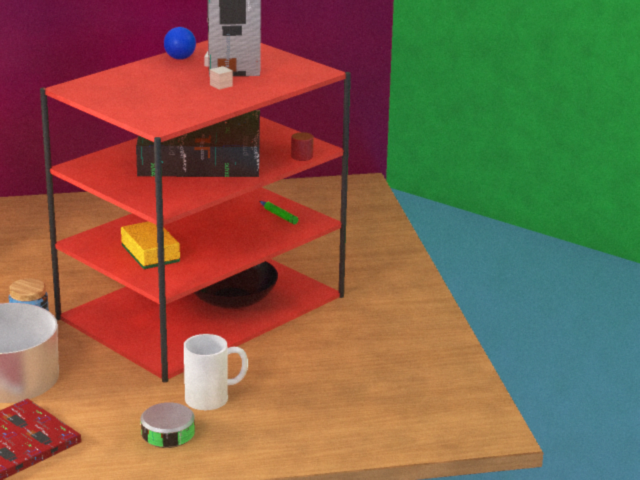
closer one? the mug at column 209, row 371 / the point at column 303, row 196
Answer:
mug at column 209, row 371
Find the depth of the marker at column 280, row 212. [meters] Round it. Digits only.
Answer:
2.7
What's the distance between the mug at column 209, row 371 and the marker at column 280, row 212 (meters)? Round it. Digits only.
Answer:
0.4
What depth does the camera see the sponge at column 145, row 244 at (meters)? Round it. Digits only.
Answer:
2.6
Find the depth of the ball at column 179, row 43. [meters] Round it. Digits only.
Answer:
2.6
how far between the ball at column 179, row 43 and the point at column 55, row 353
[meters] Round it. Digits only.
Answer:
0.6
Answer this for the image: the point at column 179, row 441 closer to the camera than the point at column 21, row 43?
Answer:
Yes.
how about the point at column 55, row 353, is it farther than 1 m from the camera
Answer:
Yes.
